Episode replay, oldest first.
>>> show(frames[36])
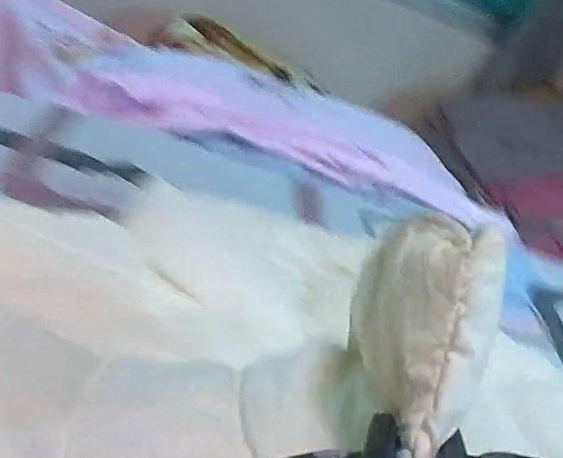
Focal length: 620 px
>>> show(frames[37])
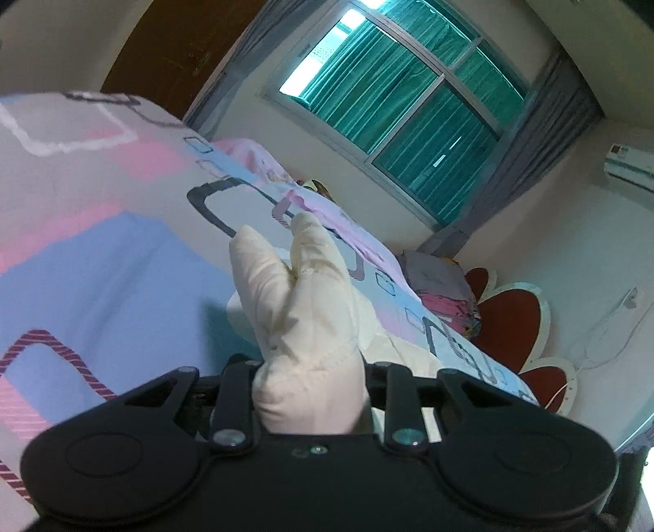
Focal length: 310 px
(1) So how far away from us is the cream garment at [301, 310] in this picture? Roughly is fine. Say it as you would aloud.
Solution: Eleven centimetres
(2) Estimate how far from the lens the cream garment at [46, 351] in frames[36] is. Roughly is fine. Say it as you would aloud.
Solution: Twenty-six centimetres
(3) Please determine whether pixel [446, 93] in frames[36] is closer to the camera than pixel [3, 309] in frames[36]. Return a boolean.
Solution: False
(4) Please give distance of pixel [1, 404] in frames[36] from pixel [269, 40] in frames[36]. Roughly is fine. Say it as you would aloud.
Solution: One hundred sixty-six centimetres
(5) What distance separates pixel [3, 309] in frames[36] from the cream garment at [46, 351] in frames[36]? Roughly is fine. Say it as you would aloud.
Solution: Three centimetres
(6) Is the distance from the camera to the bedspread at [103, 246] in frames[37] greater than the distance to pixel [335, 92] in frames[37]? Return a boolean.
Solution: False
